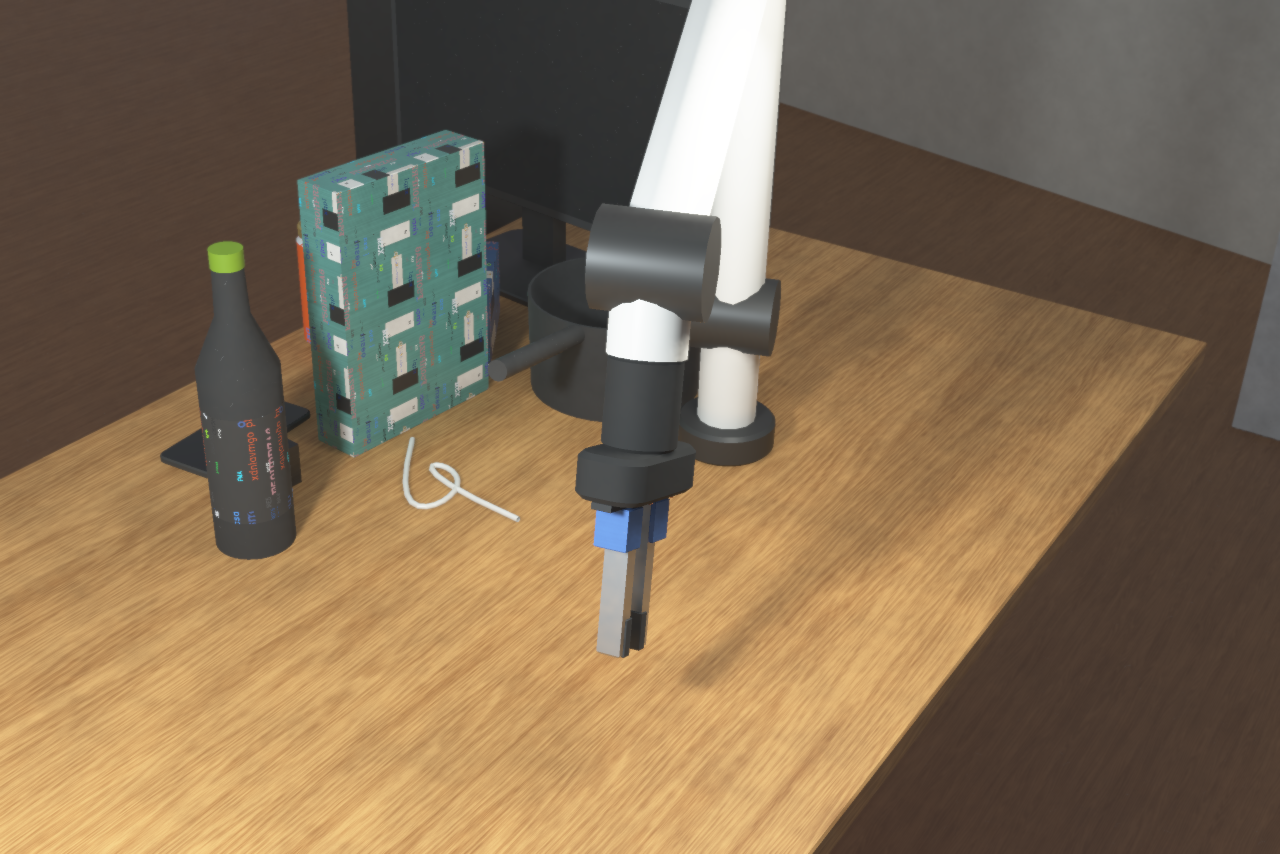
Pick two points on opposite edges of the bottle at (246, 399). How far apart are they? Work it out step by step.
Real size ≈ 7.4 cm
Edge pixels: (199, 405), (283, 395)
Size in pixels = sqrt((283 - 199)^2 + (405 - 395)^2) = 85 px
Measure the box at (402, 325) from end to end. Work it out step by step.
Real size ≈ 30.0 cm
Edge pixels: (389, 149), (411, 427)
Size in pixels = sqrt((411 - 389)^2 + (427 - 149)^2) = 279 px
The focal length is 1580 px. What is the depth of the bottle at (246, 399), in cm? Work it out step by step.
Distance from the camera = focal length * real size / size in pixels = 1580 * 7.4 / 85 = 137.6 cm
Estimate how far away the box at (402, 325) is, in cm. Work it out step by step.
Distance from the camera = focal length * real size / size in pixels = 1580 * 30.0 / 279 = 169.9 cm
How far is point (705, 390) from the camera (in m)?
1.657
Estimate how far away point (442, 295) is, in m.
1.683
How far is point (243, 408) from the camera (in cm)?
141.2
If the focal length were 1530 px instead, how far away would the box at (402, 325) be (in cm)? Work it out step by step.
Distance from the camera = focal length * real size / size in pixels = 1530 * 30.0 / 279 = 164.5 cm
